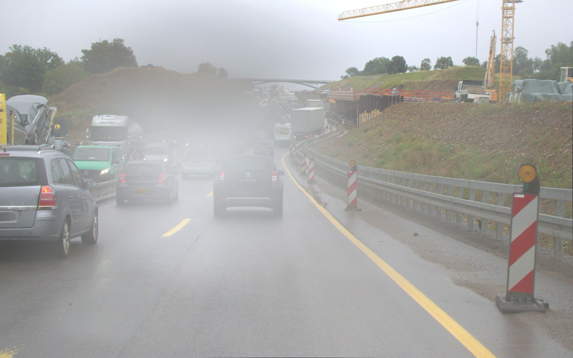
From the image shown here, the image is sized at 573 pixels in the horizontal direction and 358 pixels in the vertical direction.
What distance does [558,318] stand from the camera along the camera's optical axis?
10.3 meters

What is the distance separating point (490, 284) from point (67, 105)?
6.18 metres

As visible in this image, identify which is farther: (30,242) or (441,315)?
(30,242)

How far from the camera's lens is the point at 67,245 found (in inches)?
571

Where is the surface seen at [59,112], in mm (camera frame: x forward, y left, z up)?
(14168, 3112, 868)

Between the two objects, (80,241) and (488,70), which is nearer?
(488,70)

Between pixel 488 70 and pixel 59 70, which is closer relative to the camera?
pixel 488 70

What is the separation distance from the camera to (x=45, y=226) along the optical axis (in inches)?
553

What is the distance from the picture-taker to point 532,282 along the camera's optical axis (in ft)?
34.3

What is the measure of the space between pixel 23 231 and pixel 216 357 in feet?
22.8

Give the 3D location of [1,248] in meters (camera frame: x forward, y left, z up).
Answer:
(13.91, 3.85, -0.99)

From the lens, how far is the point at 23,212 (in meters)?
14.0

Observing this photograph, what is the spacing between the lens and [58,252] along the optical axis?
14206 millimetres

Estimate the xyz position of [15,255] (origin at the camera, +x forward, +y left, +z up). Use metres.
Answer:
(13.98, 3.68, -1.09)

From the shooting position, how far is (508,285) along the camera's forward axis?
413 inches

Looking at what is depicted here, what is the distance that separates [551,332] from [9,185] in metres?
7.70

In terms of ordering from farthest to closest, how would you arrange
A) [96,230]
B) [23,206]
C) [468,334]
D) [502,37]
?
[96,230], [23,206], [502,37], [468,334]

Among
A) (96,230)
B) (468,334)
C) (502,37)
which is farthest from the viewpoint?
(96,230)

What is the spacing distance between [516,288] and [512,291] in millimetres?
52

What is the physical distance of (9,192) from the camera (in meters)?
14.0

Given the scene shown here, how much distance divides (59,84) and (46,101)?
0.32 metres

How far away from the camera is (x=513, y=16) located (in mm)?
10385

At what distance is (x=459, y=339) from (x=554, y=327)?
210cm
